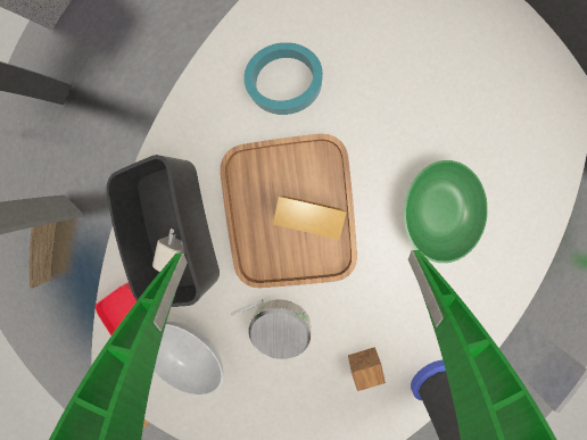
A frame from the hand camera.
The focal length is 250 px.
Q: How far does the can at 280,330 lie from the point of view of this shot?
A: 52 cm
B: 30 cm
A: B
Q: How far does the bowl at 445,212 lie from the point of view of this shot?
A: 30 cm
B: 62 cm
A: A
Q: How far does the plug at 167,250 lie from the point of view of this shot?
A: 29 cm
B: 54 cm
A: A
